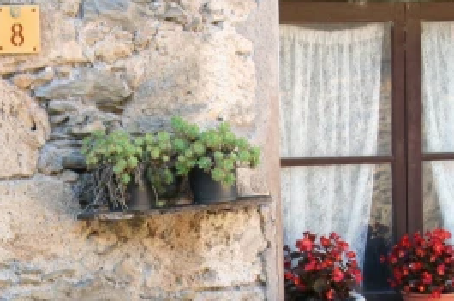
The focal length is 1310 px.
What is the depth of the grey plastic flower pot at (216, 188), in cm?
425.8
